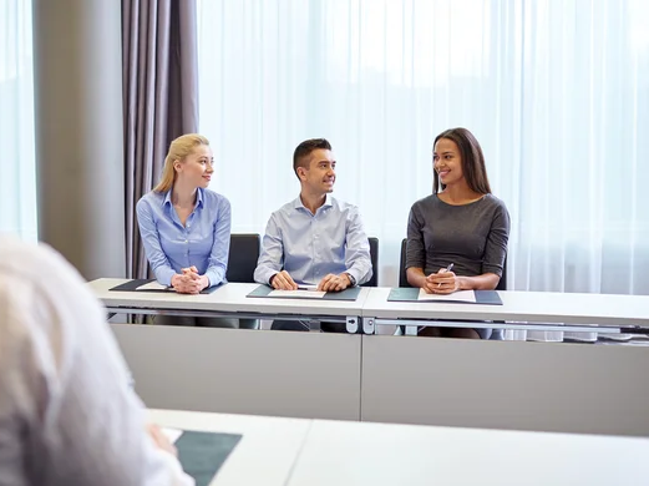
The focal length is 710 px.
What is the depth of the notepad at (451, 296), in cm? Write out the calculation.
Opposite edges: (418, 294), (475, 296)
Physical size: about 21.3 cm
Size in pixels = sqrt((475 - 418)^2 + (296 - 294)^2) = 57 px
Depth = focal length * physical size / size in pixels = 710 * 21.3 / 57 = 265.3 cm
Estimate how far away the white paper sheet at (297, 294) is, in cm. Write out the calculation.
Opposite edges: (268, 293), (325, 294)
Physical size: about 22.1 cm
Size in pixels = sqrt((325 - 268)^2 + (294 - 293)^2) = 57 px
Depth = focal length * physical size / size in pixels = 710 * 22.1 / 57 = 275.3 cm
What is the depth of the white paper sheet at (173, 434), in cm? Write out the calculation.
Opposite edges: (162, 431), (183, 431)
Physical size: about 3.6 cm
Size in pixels = 183 - 162 = 21 px
Depth = focal length * physical size / size in pixels = 710 * 3.6 / 21 = 121.7 cm
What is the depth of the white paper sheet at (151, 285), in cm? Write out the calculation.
Opposite edges: (135, 289), (172, 288)
Physical size: about 15.2 cm
Size in pixels = sqrt((172 - 135)^2 + (289 - 288)^2) = 37 px
Depth = focal length * physical size / size in pixels = 710 * 15.2 / 37 = 291.7 cm
